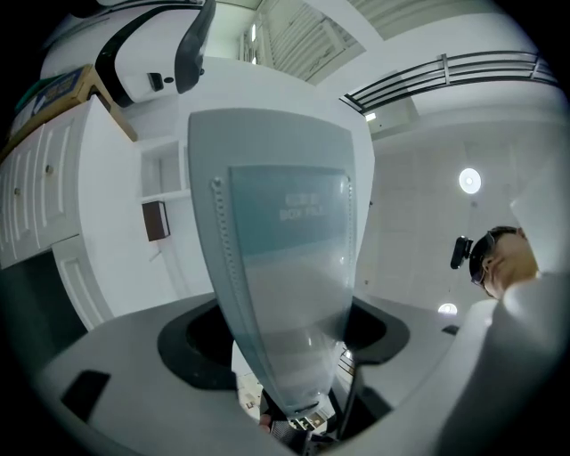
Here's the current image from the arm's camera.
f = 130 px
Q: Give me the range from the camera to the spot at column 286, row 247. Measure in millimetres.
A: Close to 62 millimetres.
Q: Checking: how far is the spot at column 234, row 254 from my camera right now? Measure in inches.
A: Its depth is about 2.2 inches.
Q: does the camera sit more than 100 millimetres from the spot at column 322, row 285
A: no
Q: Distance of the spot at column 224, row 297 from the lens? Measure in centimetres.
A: Maybe 5.7 centimetres.
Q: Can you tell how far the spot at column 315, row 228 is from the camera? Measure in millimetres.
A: Its depth is about 66 millimetres.
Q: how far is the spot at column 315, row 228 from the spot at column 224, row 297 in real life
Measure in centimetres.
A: Somewhere around 5.6 centimetres.
